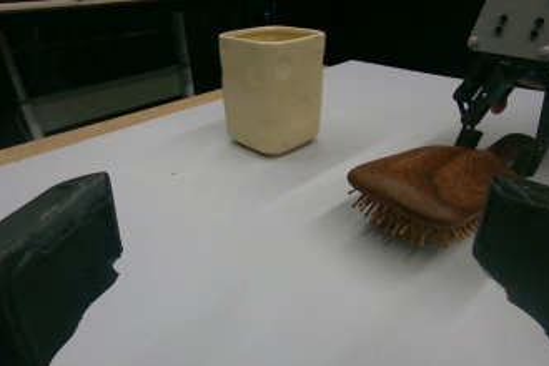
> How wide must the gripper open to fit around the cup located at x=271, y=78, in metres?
0.098 metres
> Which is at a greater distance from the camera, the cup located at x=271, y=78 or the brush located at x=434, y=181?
the cup
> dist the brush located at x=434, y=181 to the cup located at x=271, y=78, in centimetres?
16.3 centimetres
